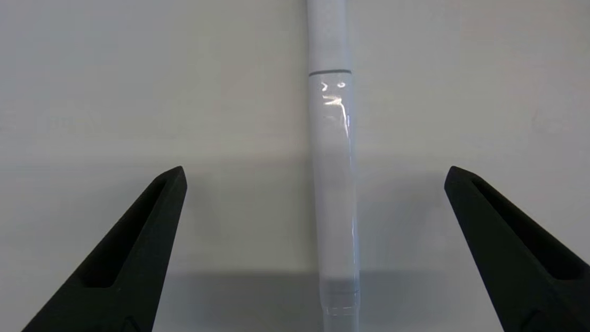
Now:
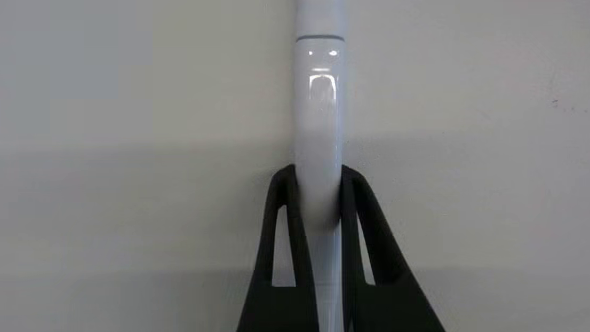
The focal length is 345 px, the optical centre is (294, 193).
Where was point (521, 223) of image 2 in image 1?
hidden
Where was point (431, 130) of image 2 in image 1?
[423, 157]
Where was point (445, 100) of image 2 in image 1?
[435, 131]
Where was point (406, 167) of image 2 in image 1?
[400, 189]
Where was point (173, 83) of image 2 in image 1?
[196, 112]
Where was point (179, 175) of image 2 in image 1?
[198, 193]
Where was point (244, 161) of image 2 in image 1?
[256, 182]
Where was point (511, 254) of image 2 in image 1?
hidden
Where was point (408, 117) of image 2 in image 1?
[402, 146]
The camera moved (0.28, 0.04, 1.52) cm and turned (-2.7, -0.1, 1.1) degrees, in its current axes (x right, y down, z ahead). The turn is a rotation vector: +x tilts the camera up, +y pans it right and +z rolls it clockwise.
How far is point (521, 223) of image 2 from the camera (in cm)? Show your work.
Same point in image 1: hidden, so can't triangulate
Depth by eye ≈ 12.8 cm
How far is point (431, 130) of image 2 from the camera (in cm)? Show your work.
Same point in image 1: (423, 157)
Lens distortion: small
With the camera's turn undone = (423, 157) rotated by (2.7, 0.1, -1.1) degrees = (424, 138)
Parallax in y = 138 − 130 = 8 px, too small to triangulate
Depth by eye ≈ 12.4 cm
